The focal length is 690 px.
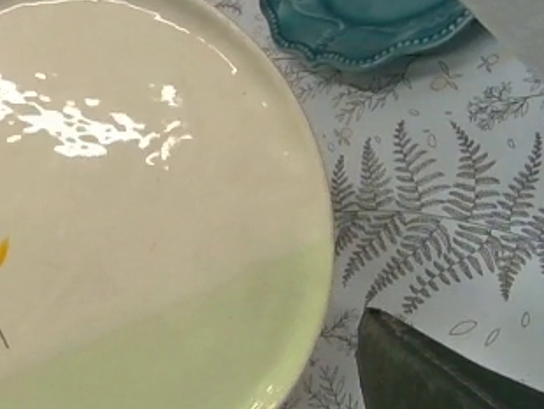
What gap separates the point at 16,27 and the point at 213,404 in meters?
0.168

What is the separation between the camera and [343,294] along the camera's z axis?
35.9 centimetres

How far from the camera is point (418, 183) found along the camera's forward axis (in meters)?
0.358

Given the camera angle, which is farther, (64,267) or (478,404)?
(64,267)

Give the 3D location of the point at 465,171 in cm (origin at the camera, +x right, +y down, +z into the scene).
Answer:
(9.1, -1.5, 34.5)

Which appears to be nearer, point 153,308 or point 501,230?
point 153,308

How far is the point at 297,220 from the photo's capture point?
0.256 m

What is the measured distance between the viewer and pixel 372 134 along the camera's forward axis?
0.388 m

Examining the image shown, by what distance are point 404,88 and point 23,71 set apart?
0.207 m

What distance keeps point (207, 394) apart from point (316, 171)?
0.095 m

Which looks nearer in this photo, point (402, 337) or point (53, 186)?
point (402, 337)

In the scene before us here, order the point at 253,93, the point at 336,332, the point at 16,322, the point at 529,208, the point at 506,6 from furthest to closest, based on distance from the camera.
the point at 336,332 > the point at 529,208 > the point at 16,322 > the point at 253,93 > the point at 506,6

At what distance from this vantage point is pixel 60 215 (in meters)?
0.269

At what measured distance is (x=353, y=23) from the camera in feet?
1.356

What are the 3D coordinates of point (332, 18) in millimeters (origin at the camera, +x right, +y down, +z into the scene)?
(35, -111, 427)

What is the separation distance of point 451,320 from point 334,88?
6.37 inches

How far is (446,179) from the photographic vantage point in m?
0.349

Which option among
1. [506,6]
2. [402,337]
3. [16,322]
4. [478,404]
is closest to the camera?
[478,404]

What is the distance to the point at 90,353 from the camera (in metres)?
0.269

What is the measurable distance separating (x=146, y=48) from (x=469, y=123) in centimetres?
17.2

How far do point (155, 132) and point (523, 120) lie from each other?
0.578 ft

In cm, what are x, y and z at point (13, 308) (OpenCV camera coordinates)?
(-10.8, 4.3, 27.4)

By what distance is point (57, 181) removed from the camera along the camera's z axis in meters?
0.268
